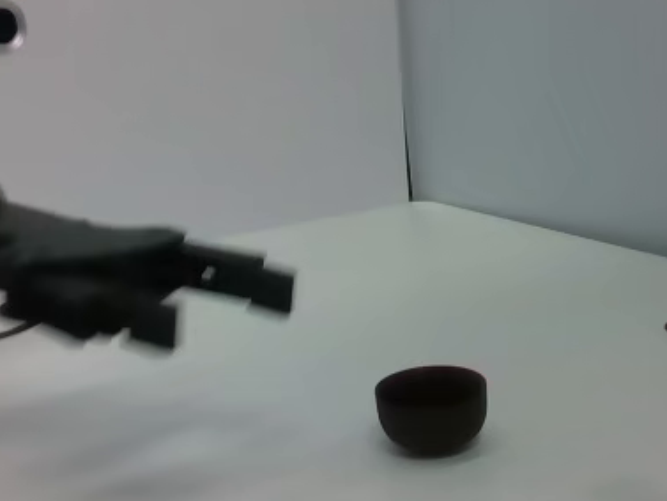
1. Depth estimate for pixel (202, 431), please.
About 525 mm
2. Depth estimate for pixel (666, 427), please.
About 482 mm
3. Depth estimate for pixel (305, 78), please.
About 958 mm
4. Depth estimate for pixel (636, 135), please.
About 774 mm
